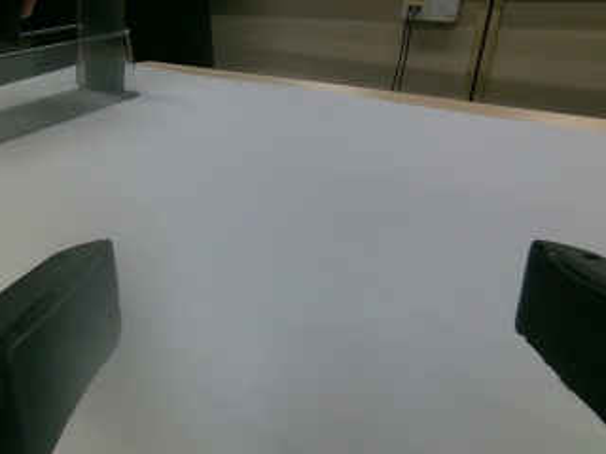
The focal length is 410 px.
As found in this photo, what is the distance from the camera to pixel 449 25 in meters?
1.361

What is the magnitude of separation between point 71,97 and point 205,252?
29.5cm

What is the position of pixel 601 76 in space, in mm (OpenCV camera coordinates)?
(901, -457, 1292)

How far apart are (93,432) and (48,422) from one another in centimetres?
10.2

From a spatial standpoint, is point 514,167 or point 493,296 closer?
point 493,296

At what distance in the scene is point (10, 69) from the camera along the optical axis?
0.353 metres

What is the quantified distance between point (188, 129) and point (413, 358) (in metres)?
0.304

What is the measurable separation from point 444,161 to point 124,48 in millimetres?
361

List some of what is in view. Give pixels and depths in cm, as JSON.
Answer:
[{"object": "upright case", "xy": [103, 48], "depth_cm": 42.3}, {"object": "rack", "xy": [0, 104], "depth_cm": 35.6}]

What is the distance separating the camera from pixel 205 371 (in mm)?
167

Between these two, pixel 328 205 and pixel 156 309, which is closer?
pixel 156 309

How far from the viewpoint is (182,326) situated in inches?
7.36

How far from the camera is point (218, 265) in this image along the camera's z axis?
0.222 meters

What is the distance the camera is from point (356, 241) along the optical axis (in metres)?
0.239

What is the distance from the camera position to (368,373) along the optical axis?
0.167 m

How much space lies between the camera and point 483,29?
1334 mm

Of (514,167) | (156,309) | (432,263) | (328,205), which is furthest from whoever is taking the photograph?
(514,167)

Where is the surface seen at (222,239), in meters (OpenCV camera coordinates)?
(-0.048, 0.007, 0.243)
